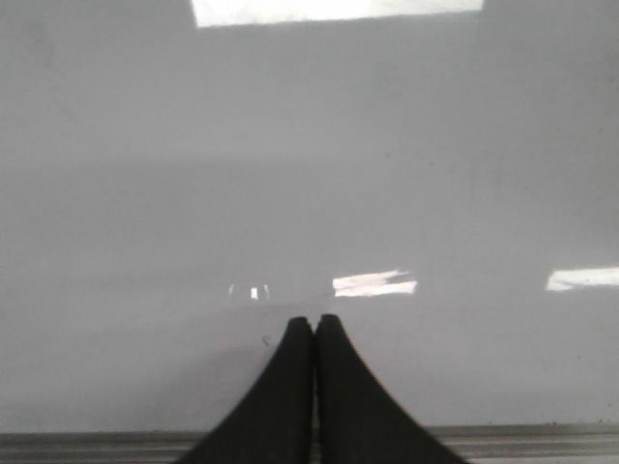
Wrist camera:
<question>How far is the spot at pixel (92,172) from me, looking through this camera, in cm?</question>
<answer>14.8 cm.</answer>
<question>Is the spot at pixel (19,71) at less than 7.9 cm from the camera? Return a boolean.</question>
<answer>False</answer>
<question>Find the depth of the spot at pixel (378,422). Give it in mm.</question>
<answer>70 mm.</answer>
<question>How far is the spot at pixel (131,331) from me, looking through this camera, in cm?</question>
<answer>14.6 cm.</answer>
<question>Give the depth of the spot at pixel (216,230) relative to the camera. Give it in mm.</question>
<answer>148 mm.</answer>
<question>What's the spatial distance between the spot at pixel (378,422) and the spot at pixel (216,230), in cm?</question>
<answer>9.1 cm.</answer>
